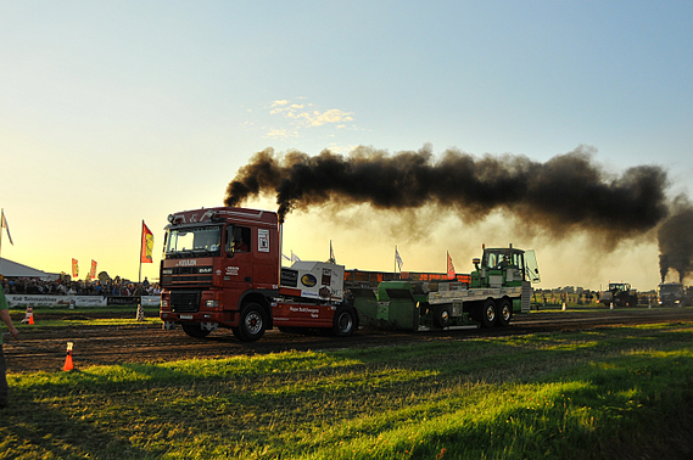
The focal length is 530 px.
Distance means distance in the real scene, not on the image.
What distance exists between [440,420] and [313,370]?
453cm

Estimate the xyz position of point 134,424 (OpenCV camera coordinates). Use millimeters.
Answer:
(-2620, 2405, 6381)

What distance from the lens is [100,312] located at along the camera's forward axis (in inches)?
1195

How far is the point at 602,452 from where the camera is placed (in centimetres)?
661

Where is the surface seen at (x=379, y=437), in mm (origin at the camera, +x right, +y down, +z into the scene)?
(352, 2234, 5619)

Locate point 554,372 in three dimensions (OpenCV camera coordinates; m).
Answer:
(4.21, 2.90, 10.70)

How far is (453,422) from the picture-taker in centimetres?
626

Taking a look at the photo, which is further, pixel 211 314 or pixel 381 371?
pixel 211 314

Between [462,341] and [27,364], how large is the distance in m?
12.0

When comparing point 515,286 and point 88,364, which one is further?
point 515,286

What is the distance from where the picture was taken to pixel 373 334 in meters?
20.0

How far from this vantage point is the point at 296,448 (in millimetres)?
5471

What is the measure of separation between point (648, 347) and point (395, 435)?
13.2 metres

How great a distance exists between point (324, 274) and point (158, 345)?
5.93 meters

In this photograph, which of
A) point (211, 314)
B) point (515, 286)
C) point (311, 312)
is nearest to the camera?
point (211, 314)

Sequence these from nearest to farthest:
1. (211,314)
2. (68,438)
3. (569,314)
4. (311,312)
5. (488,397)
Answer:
(68,438)
(488,397)
(211,314)
(311,312)
(569,314)

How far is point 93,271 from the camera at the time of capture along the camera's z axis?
179 feet

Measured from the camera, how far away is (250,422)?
6605mm

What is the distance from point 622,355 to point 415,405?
8.32 m

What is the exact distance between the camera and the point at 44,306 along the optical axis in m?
32.1

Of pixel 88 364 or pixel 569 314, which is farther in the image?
pixel 569 314

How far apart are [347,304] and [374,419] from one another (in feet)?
40.4

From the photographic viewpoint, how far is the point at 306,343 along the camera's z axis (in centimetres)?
1595
